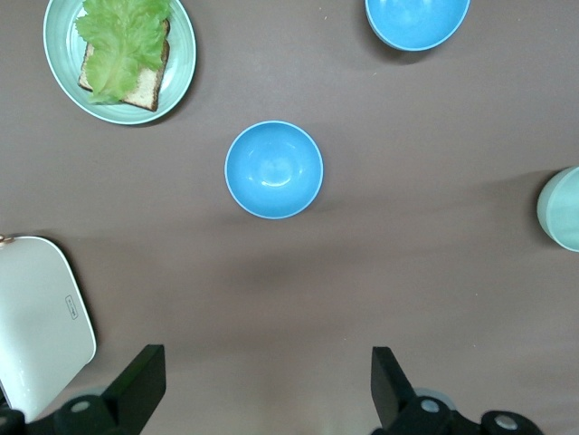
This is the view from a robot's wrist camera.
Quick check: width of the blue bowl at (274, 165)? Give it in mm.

roughly 134 mm

